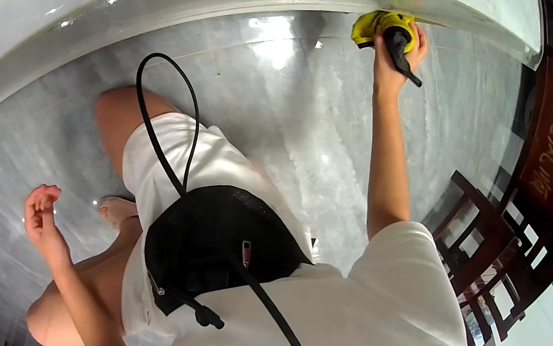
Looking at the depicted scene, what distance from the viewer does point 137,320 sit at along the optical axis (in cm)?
32.6

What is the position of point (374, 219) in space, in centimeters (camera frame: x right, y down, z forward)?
(15.6, 7.0, 36.7)

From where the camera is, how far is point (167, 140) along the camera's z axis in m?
0.355

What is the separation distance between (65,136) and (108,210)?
251 mm

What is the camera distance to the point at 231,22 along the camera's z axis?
1.508 feet

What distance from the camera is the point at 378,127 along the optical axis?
0.363 metres

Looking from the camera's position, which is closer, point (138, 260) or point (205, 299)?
point (205, 299)

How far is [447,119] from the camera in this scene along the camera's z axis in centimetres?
72.5

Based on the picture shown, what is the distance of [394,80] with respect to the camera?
33.3 cm

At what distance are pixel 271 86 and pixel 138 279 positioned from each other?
487mm

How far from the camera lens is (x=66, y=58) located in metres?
0.275

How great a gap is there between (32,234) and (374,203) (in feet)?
1.651

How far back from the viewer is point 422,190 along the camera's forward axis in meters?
0.885

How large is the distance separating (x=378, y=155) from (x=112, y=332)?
1.675ft

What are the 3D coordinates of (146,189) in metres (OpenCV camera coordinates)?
(-0.198, 0.023, 0.344)

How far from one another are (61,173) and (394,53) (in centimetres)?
82.2

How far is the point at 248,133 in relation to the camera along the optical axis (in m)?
0.608

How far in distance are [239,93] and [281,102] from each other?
0.342 feet

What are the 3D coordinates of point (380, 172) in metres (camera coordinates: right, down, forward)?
(0.161, -0.004, 0.360)
